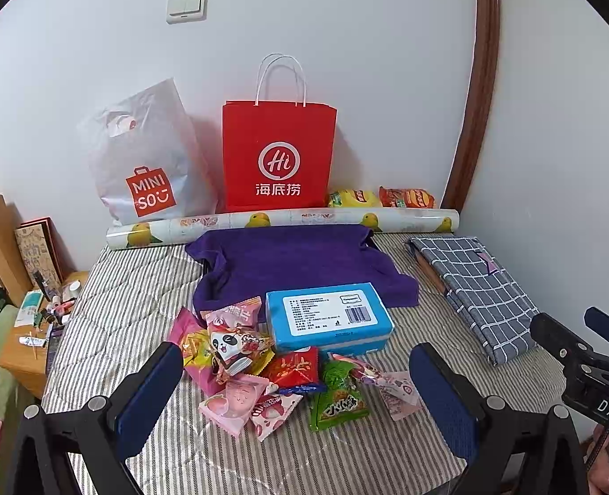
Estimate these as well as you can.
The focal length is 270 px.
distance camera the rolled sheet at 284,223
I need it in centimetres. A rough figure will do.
Approximately 56 cm.
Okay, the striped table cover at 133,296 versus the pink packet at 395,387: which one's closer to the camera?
The pink packet.
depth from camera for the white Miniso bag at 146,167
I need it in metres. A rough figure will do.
Approximately 0.44 m.
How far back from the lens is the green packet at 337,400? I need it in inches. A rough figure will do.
Approximately 11 in.
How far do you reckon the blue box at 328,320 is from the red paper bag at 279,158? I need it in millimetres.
Approximately 354 mm.
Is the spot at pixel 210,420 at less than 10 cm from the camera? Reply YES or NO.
NO.
